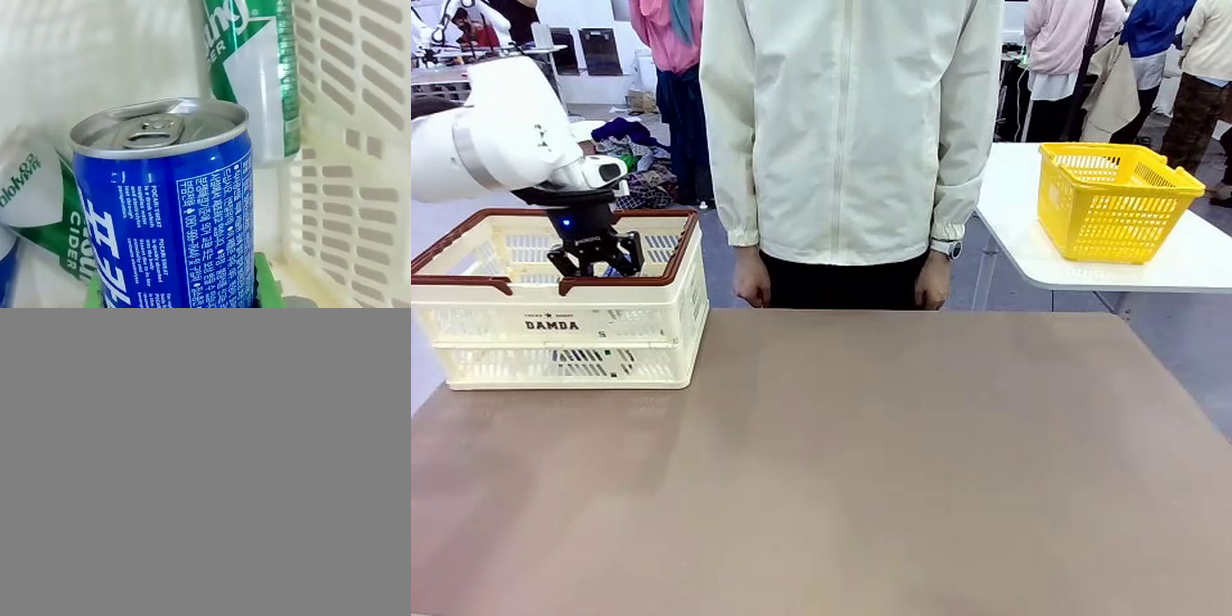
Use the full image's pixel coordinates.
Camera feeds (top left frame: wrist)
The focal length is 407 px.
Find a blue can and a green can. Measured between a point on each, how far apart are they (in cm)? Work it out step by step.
Blue can: pixel (173, 235), depth ≈ 10.1 cm
Green can: pixel (250, 33), depth ≈ 20.4 cm
Difference across the image ≈ 10.0 cm
Depth difference = 20.4 - 10.1 = 10.3 cm
Straight-line distance = √(difference across the image² + depth difference²) = √(10.0² + 10.3²) = 14.4 cm
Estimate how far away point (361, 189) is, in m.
0.20
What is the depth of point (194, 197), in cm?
9.9
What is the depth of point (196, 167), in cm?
9.8
